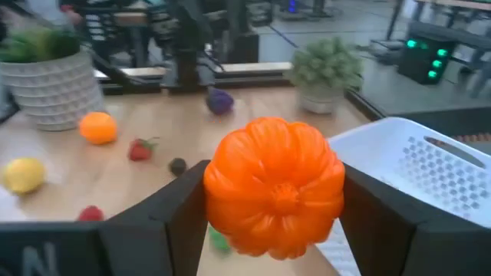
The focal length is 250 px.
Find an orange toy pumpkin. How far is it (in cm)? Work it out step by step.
Location: (274, 195)
Endpoints: (271, 256), (275, 116)
Size in the image = sqrt((275 - 271)^2 + (256 - 116)^2) = 140 px
Real size ≈ 5.1 cm
Depth = focal length * real size / size in the image = 250 * 5.1 / 140 = 9.1 cm
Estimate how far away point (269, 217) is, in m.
0.08
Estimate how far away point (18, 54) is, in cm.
39.8
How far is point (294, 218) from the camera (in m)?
0.09
